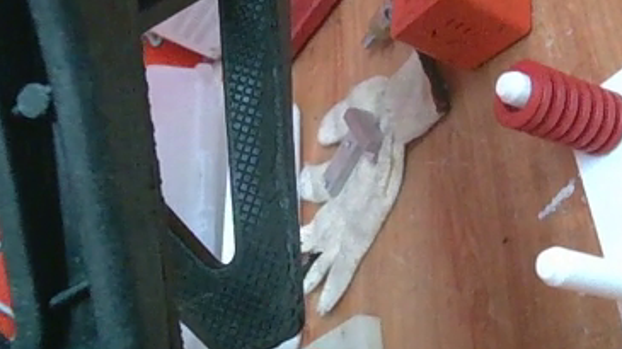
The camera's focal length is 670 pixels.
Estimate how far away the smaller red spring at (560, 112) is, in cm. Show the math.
Actual size ~ 2.6 cm
Edges: (551, 138), (573, 79)
Apparent size = sqrt((573 - 551)**2 + (138 - 79)**2) = 63 px
Distance from the camera = focal length * actual size / apparent size = 670 * 2.6 / 63 = 27.7 cm
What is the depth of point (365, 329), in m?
0.428
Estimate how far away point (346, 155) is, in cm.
52.0
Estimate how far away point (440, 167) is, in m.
0.426
